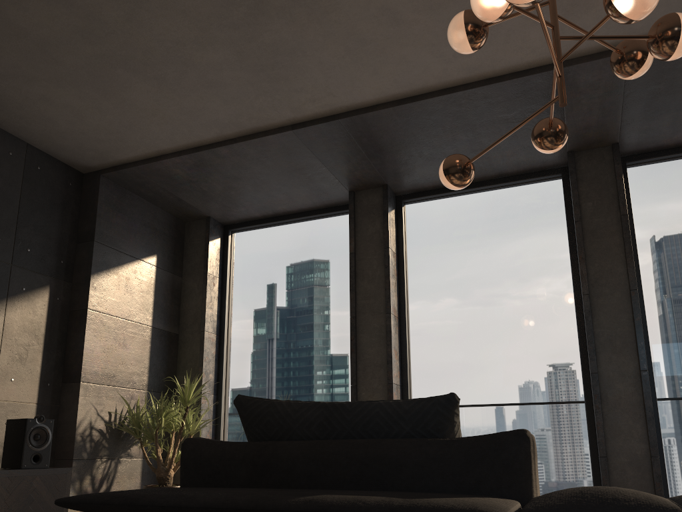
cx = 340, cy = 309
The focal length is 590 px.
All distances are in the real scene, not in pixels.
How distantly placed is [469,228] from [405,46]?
2.04 m

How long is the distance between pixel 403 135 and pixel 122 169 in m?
2.41

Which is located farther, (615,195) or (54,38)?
(615,195)

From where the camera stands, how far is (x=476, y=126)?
4.40 metres

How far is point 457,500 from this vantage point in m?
0.94

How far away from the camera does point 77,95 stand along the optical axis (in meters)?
4.07

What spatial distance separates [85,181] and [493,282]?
3676mm

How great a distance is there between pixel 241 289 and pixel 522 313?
9.19 feet

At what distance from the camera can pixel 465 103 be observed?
411 cm

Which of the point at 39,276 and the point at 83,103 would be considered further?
the point at 39,276

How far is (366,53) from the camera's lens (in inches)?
144

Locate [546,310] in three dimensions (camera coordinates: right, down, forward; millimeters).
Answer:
(1699, 3, 4864)

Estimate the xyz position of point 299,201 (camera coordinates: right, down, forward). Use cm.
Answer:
(-40, -105, 569)

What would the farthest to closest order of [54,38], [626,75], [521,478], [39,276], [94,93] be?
[39,276] → [94,93] → [54,38] → [626,75] → [521,478]

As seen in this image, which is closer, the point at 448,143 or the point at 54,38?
the point at 54,38

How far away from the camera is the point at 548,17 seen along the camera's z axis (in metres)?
3.36

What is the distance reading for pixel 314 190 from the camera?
546cm

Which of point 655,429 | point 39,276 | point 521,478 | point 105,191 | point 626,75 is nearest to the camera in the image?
point 521,478

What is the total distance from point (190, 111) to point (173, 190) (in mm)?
1307

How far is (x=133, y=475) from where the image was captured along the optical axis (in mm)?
5148

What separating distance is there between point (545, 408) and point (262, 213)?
3.27 m

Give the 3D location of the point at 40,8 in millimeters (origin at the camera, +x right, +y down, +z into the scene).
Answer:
(-1671, -1675, 3269)

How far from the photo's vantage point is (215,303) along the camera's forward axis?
5.99 metres
